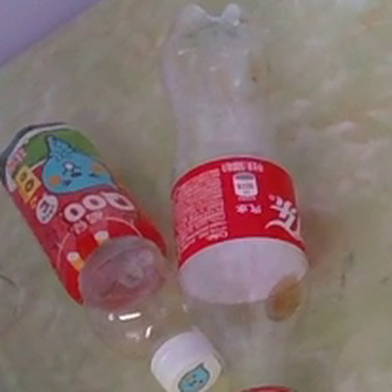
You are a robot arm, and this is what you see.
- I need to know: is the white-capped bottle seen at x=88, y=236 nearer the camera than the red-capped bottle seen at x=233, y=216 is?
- No.
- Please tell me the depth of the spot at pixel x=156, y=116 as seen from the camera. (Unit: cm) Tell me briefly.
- Around 49.7 centimetres.
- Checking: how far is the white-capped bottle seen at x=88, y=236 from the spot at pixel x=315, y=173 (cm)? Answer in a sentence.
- The distance is about 12.4 centimetres.
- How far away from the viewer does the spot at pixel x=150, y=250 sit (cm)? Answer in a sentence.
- Its depth is about 40.0 centimetres.
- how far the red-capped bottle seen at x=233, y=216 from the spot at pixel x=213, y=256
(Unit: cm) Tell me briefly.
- Roughly 2.0 centimetres in a straight line.
